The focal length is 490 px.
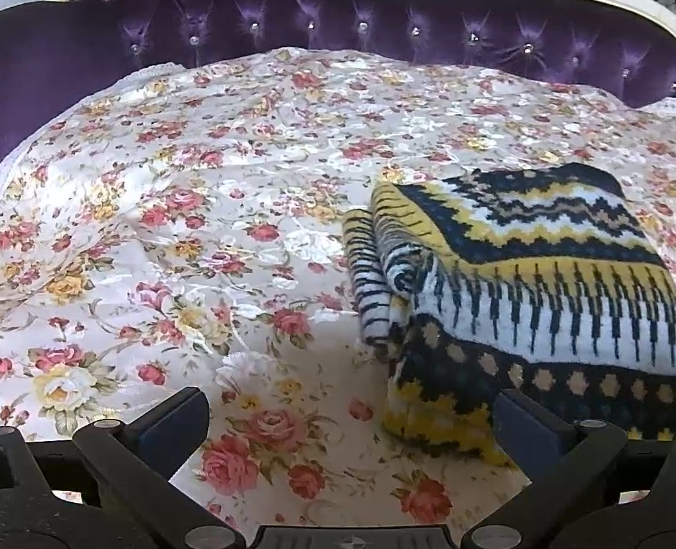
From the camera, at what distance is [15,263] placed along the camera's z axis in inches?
15.68

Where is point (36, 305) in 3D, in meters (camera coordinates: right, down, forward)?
(-0.159, 0.015, 0.221)

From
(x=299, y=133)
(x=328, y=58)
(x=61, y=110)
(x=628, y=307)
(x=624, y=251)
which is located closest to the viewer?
(x=628, y=307)

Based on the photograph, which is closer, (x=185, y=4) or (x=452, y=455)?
(x=452, y=455)

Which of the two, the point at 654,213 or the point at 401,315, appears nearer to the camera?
the point at 401,315

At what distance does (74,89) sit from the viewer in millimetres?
595

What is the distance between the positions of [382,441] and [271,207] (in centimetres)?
21.9

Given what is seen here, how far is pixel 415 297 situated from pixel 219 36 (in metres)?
0.715

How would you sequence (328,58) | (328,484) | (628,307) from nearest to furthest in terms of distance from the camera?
(328,484)
(628,307)
(328,58)

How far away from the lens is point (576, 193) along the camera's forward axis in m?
0.321

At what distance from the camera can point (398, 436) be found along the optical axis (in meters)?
0.201

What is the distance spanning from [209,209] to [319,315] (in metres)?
0.138

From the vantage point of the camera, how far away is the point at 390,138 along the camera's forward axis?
0.480 metres

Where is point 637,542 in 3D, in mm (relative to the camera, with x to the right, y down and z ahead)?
(42, 37, 51)

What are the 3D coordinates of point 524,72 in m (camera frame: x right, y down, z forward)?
(0.303, -0.333, 0.706)

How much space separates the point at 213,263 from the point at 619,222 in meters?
0.276

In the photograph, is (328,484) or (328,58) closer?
(328,484)

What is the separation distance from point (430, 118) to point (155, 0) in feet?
1.689

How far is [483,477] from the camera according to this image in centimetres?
18.4

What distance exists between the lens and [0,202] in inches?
17.54

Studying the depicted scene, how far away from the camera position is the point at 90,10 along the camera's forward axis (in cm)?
61.5

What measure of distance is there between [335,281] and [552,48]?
63.4cm

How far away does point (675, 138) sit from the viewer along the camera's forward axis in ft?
1.845
